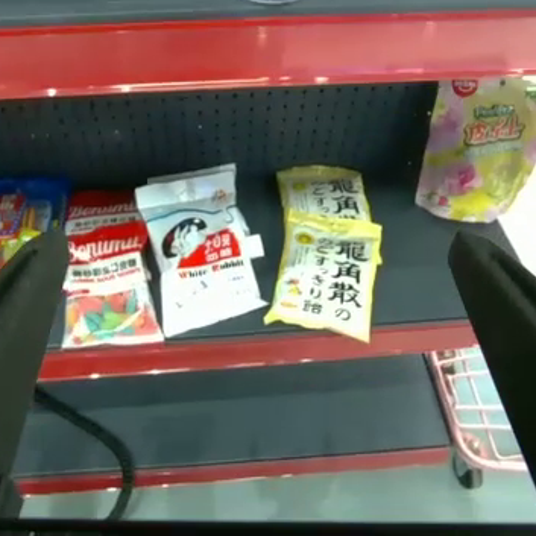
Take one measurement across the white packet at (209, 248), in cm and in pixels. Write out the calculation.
Real span ~ 12.3 cm
Edges: (156, 261), (245, 240)
Span in pixels = sqrt((245 - 156)**2 + (261 - 240)**2) = 91 px
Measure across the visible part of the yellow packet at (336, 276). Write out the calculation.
Real span ~ 12.4 cm
Edges: (280, 266), (372, 283)
Span in pixels = sqrt((372 - 280)**2 + (283 - 266)**2) = 94 px
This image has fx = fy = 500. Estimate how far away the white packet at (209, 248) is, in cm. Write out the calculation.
Distance from the camera = focal length * real span / span in pixels = 500 * 12.3 / 91 = 67.6 cm
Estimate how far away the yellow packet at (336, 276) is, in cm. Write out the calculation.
Distance from the camera = focal length * real span / span in pixels = 500 * 12.4 / 94 = 66.0 cm
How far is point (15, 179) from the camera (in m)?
0.761
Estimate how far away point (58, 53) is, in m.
0.297
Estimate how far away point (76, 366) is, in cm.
64.1
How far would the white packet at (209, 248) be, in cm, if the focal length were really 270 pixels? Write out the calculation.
Distance from the camera = focal length * real span / span in pixels = 270 * 12.3 / 91 = 36.5 cm
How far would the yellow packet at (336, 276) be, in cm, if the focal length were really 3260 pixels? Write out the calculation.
Distance from the camera = focal length * real span / span in pixels = 3260 * 12.4 / 94 = 430.0 cm
